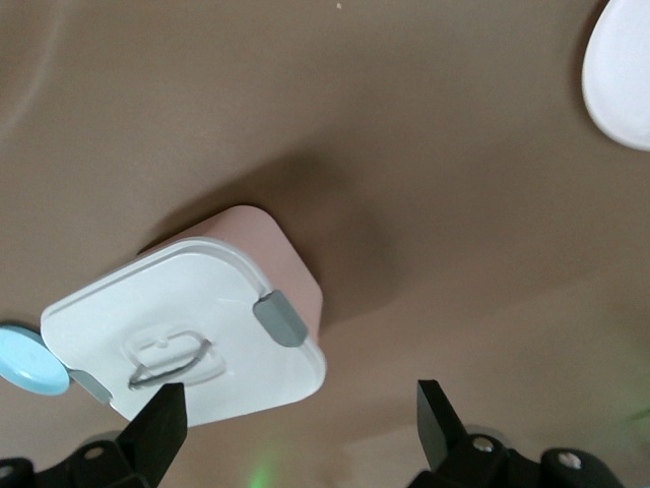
Question: Which way is the box at (194, 324) from the gripper, left or right?
Answer: left

Question: how far forward must the claw go to be level with the box at (194, 324)
[cm]
Answer: 25.7 cm

